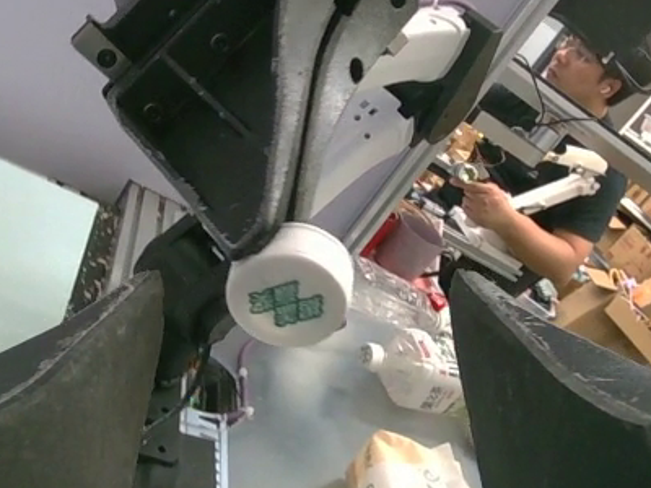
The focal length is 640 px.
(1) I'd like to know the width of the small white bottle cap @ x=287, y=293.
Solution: Roughly 3.0cm
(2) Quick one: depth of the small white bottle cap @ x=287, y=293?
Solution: Roughly 15.0cm
